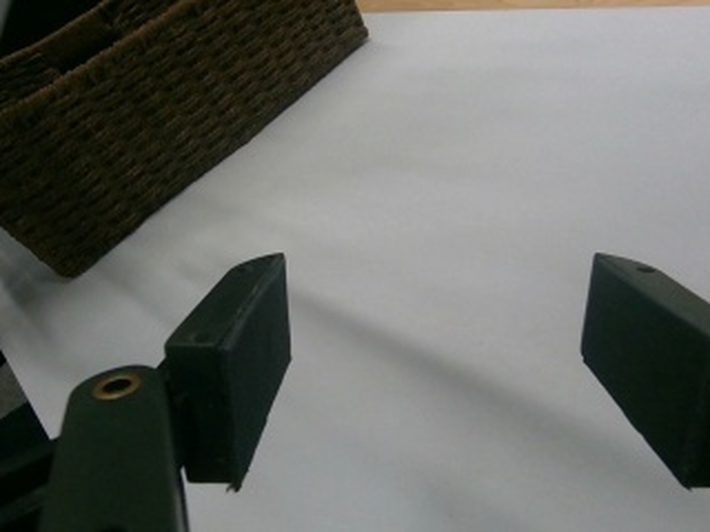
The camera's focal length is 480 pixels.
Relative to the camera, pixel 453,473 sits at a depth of 19.5 centimetres.
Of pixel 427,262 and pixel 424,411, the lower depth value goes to pixel 424,411.
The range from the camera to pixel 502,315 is 23.4 centimetres.
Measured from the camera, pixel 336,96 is 45.1 centimetres away.
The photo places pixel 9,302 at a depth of 41.7 centimetres.
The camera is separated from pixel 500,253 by 25.9 centimetres.
